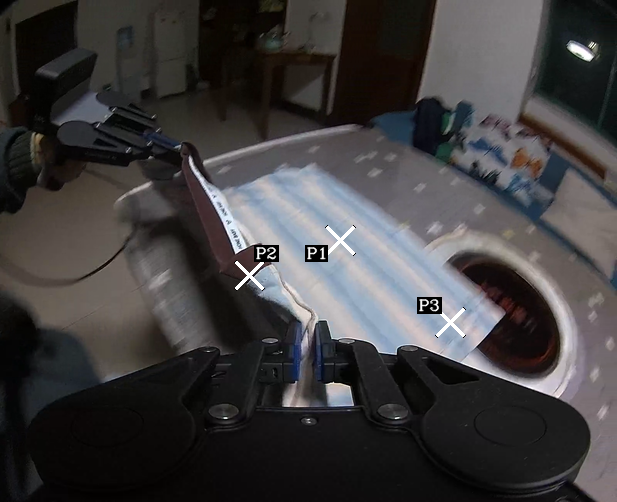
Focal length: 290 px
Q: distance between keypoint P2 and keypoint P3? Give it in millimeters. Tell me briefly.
As the crow flies, keypoint P2 to keypoint P3 is 259 mm.
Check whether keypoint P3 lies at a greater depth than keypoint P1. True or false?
False.
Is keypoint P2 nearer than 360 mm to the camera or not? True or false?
True.
